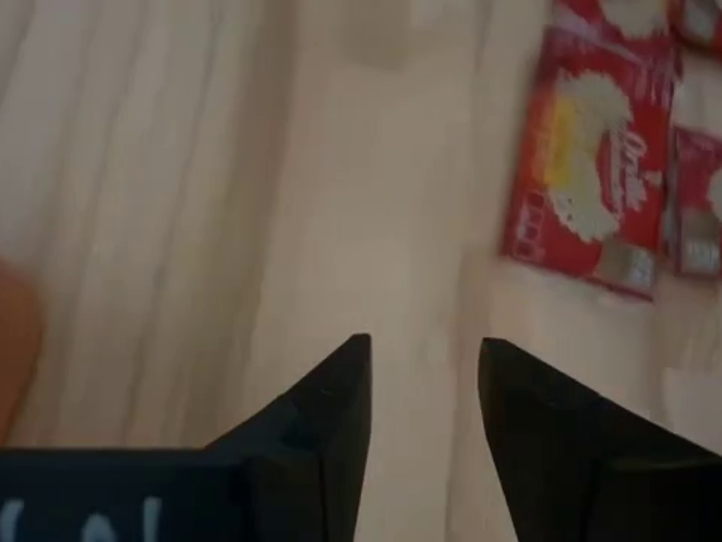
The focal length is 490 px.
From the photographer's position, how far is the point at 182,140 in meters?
0.292

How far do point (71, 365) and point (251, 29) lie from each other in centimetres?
22.7

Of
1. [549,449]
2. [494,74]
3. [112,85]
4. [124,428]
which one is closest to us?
[549,449]

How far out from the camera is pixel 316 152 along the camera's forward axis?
306 millimetres

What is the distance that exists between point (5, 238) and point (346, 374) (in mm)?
256

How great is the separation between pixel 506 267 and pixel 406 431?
12.2cm

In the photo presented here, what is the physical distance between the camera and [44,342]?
25.1 centimetres

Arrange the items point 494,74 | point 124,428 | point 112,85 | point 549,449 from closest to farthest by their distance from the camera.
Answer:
point 549,449, point 124,428, point 112,85, point 494,74

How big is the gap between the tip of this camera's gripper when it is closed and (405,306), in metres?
0.186

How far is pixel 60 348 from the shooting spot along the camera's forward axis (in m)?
0.252

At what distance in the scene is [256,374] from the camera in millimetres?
268

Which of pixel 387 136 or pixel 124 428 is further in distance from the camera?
pixel 387 136

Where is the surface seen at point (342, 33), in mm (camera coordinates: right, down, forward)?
(-12, -160, 332)

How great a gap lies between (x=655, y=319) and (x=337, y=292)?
22.2 centimetres

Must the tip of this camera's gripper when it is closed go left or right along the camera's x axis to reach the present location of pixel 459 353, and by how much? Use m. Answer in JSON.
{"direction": "right", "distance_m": 0.044}

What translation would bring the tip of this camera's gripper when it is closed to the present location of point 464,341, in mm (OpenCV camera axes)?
(47, 23, 188)

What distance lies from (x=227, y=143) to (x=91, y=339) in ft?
0.434

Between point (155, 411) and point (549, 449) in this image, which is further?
point (155, 411)

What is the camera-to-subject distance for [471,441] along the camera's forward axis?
28.3 centimetres

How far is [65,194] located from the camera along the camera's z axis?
0.272 m

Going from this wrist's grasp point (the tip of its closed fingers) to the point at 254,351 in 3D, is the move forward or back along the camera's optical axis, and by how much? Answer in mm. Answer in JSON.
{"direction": "forward", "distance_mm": 162}

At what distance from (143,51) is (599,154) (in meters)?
0.295

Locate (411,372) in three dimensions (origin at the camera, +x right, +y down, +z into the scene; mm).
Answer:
(30, 60, 286)

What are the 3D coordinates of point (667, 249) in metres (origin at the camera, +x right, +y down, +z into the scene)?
(0.210, -0.015, 0.321)

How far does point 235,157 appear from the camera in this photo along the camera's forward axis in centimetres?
29.6

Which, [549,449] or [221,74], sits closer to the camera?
[549,449]

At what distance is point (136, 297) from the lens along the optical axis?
266 mm
